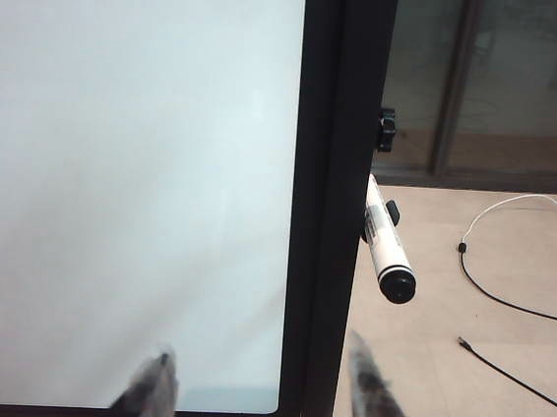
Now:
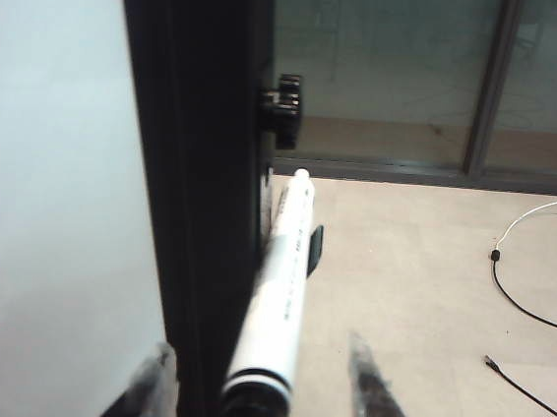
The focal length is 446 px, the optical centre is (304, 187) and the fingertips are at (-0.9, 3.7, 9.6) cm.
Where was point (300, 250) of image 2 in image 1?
[387, 213]
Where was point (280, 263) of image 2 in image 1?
[383, 219]
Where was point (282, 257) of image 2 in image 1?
[382, 216]
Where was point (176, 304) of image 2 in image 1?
[302, 253]
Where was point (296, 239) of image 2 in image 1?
[383, 208]
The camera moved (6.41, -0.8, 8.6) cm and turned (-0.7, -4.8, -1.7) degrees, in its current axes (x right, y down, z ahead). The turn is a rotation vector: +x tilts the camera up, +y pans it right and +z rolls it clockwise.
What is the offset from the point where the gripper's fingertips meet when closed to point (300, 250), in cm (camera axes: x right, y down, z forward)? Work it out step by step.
Same point in image 1: (387, 213)
Lens distortion: small
With the camera's turn undone = (387, 213) rotated by (0.7, 4.8, 1.7) degrees = (426, 211)
Shift in x = 426 − 300 = 126 px
Pixels from centre = 426 − 304 = 122 px
Depth = (focal length × move right − pixels from centre × move ahead) / shift = (446 × 6.41 − 122 × 8.6) / 126 = (2858.86 − 1049.2) / 126 = 1809.66 / 126 = 14.4 cm
Right of the camera = (x − centre x) × depth / focal length = (300 − 304) × 14.4 / 446 = -0.1 cm
Down from the camera = (y − centre y) × depth / focal length = (250 − 187) × 14.4 / 446 = 2.0 cm
Offset = (right, down, depth) − fingertips = (-0.1, 2.0, 14.4) − (-0.9, 3.7, 9.6) = (0.8, -1.7, 4.8) cm
Is that point where the fingertips would close? no
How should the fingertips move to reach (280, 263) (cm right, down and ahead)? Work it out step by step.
Same point in image 1: (383, 219)
Lens distortion: small
With the camera's turn undone = (383, 219) rotated by (0.7, 4.8, 1.7) degrees = (421, 217)
Shift in x = 421 − 280 = 141 px
Pixels from centre = 421 − 304 = 117 px
Depth = (focal length × move right − pixels from centre × move ahead) / shift = (446 × 6.41 − 117 × 8.6) / 141 = (2858.86 − 1006.2) / 141 = 1852.66 / 141 = 13.1 cm
Right of the camera = (x − centre x) × depth / focal length = (280 − 304) × 13.1 / 446 = -0.7 cm
Down from the camera = (y − centre y) × depth / focal length = (263 − 187) × 13.1 / 446 = 2.2 cm
Offset = (right, down, depth) − fingertips = (-0.7, 2.2, 13.1) − (-0.9, 3.7, 9.6) = (0.2, -1.5, 3.5) cm
Is that point where the fingertips would close? no
